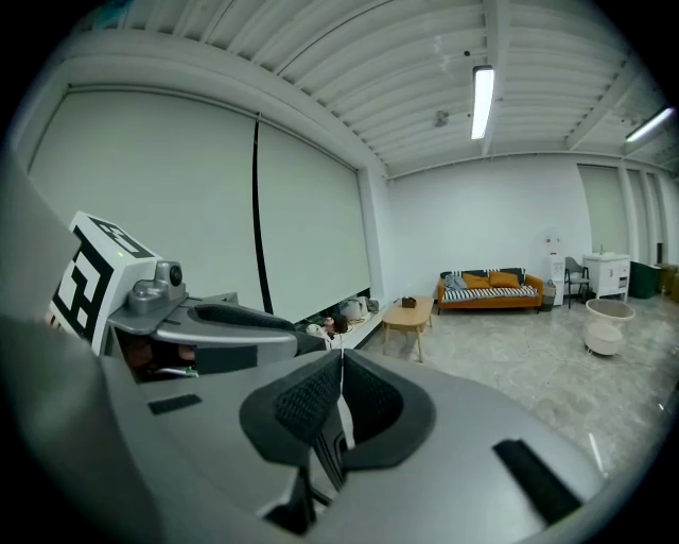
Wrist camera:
Question: Tell me if point 351,277 is farther away than point 222,222.
Answer: Yes

Question: Compare the depth of point 251,230 and point 442,207. Which is farther? Reply in plain English.
Answer: point 442,207

Question: From the camera's point of view, is point 294,206 more than 60cm away?
Answer: Yes

Question: Would point 377,310 be farther from the viewpoint than point 266,225?
Answer: Yes

